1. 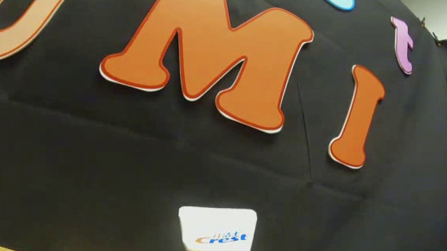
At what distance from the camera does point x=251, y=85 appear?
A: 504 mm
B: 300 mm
A
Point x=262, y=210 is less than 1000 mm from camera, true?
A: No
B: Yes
B
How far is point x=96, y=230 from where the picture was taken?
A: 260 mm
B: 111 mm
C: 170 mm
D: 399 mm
D
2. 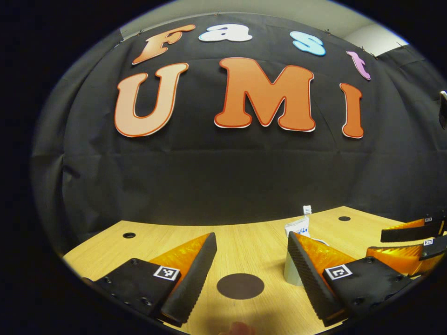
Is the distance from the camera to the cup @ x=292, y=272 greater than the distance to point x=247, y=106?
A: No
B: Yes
A
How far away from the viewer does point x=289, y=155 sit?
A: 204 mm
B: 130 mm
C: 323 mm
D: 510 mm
D
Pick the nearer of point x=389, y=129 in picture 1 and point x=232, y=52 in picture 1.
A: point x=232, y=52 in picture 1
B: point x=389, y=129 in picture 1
A
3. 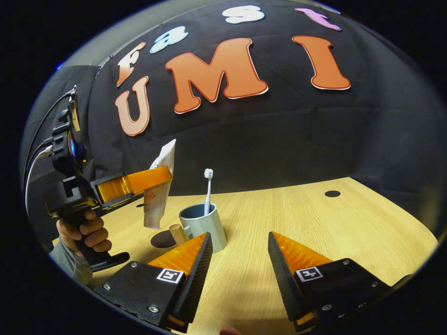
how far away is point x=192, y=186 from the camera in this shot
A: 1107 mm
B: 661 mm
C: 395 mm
B
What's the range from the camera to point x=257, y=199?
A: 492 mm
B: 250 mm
A
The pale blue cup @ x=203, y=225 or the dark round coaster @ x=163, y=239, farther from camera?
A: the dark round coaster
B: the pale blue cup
A
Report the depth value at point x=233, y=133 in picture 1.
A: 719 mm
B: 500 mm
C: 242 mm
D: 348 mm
B
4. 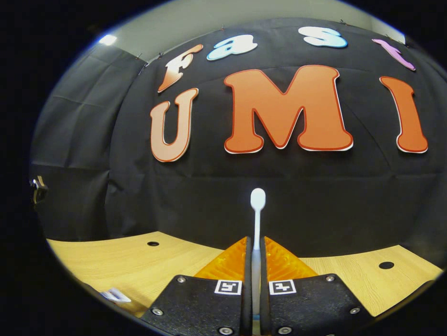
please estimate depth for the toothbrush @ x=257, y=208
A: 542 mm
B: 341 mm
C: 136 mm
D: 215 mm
C
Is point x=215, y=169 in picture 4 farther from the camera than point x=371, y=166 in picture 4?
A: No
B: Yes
B
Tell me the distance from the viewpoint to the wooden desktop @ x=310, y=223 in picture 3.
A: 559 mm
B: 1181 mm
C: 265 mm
C
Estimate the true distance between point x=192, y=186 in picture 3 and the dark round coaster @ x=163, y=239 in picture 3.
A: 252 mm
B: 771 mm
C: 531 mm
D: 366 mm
D
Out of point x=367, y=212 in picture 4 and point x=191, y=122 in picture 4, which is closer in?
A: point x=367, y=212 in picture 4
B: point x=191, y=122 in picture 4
A
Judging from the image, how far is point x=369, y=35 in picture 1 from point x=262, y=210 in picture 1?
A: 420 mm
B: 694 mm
B
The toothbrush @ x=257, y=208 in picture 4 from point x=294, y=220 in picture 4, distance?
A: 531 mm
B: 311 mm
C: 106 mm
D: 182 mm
B
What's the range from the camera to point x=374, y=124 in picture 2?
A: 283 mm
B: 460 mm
B
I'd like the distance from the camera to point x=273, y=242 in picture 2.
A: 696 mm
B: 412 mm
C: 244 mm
B
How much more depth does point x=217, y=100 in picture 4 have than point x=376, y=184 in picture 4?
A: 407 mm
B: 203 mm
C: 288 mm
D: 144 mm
B
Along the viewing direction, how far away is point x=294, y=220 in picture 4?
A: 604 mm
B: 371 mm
B
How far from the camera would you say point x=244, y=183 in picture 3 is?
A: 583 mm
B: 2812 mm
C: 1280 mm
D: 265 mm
A
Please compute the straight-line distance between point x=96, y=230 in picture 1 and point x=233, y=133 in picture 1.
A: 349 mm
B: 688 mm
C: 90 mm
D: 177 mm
A
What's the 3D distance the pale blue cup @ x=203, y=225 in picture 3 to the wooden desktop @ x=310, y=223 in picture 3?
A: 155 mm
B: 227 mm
B
